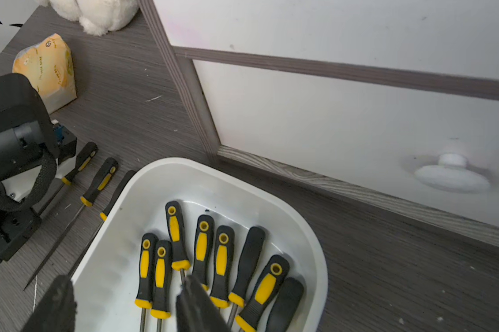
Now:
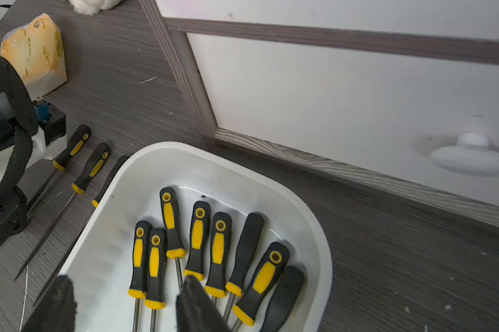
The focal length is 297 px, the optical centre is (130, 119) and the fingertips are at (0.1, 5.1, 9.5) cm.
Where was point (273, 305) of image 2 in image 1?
[274, 315]
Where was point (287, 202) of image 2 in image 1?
[287, 217]
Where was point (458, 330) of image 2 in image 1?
out of view
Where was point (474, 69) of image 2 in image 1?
[444, 98]
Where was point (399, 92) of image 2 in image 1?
[384, 116]
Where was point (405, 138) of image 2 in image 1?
[392, 157]
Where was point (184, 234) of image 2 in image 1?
[189, 246]
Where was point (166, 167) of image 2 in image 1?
[171, 182]
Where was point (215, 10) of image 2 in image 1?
[218, 41]
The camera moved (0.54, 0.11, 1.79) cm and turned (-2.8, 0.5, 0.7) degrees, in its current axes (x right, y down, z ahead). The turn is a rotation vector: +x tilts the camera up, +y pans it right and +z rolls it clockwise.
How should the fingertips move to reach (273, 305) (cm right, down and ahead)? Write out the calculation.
Match in image 1: (274, 315)
Lens distortion: small
With the camera's turn undone = (274, 315) rotated by (2.8, -0.5, -0.7) degrees = (269, 292)
Shift in y = 292 - 305 = -13 px
Pixels from centre = 292 - 119 = 173 px
Depth = (focal length * move down - pixels from centre * move ahead) / shift = (297 * 0.11 - 173 * 1.79) / (-13) = (32.67 - 309.67) / (-13) = -277 / (-13) = 21.3 cm
Right of the camera ~ 10.3 cm
Down from the camera ~ 12.5 cm
Offset = (right, down, depth) - fingertips = (10.3, 12.5, 21.3) - (0.1, 5.1, 9.5) = (10.2, 7.4, 11.8) cm
Between the fingers? no
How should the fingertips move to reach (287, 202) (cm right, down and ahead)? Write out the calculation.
Match in image 1: (287, 217)
Lens distortion: small
With the camera's turn undone = (287, 217) rotated by (2.8, -0.5, -0.7) degrees = (283, 199)
Shift in x = 283 - 287 = -4 px, too small to triangulate
Estimated depth ~ 19.7 cm
Right of the camera ~ 10.5 cm
Down from the camera ~ 5.1 cm
Offset = (right, down, depth) - fingertips = (10.5, 5.1, 19.7) - (0.1, 5.1, 9.5) = (10.4, 0.0, 10.2) cm
Between the fingers? no
